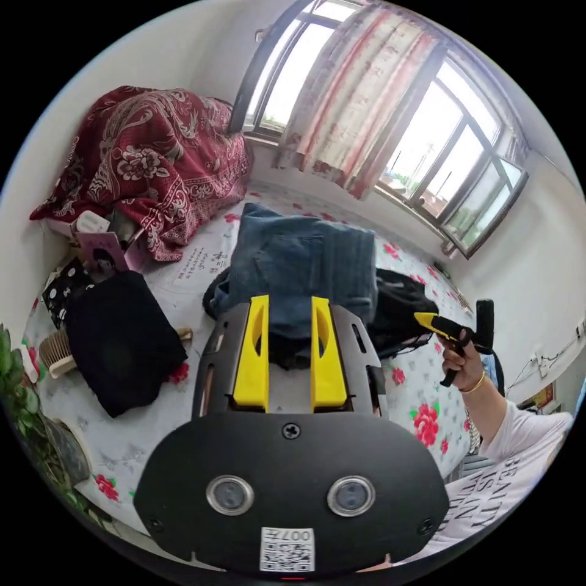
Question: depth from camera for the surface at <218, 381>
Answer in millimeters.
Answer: About 65 mm.

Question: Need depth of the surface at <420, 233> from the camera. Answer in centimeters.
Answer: It's 138.2 cm away.

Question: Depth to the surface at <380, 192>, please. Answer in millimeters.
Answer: 1103 mm from the camera.

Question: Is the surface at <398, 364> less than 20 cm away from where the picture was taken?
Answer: No

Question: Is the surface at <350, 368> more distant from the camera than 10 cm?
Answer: No

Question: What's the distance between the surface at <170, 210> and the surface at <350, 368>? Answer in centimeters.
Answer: About 55.8 cm apart.

